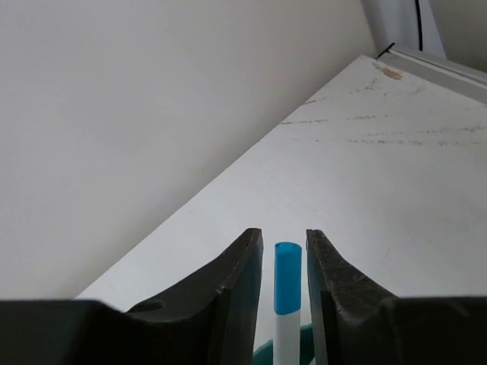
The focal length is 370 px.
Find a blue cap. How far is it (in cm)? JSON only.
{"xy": [287, 266], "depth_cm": 15.4}
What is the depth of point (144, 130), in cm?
35.8
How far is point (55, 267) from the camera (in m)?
0.373
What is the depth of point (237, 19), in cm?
35.6
